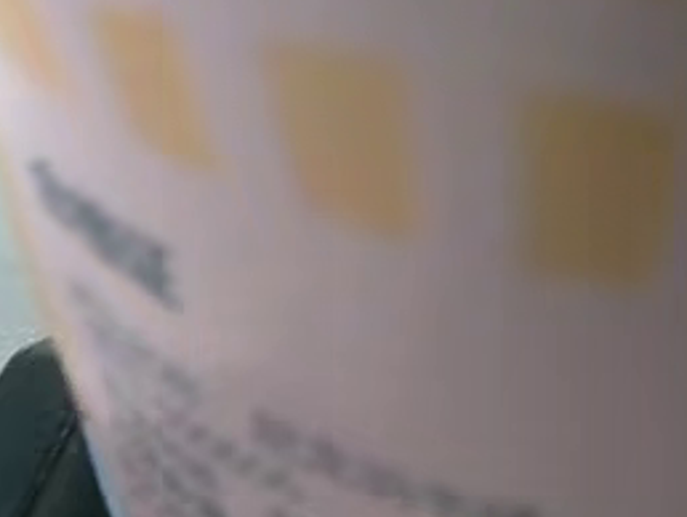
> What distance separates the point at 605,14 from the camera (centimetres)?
Approximately 3.9 centimeters
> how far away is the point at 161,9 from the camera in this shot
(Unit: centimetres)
Approximately 4.7 centimeters
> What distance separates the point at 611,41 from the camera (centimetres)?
Approximately 3.9 centimeters
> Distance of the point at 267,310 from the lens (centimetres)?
Approximately 5.1 centimeters
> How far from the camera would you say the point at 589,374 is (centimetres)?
Approximately 4.6 centimeters
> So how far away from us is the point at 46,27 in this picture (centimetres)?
Approximately 5.4 centimeters
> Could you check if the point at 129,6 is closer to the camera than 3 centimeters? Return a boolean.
False
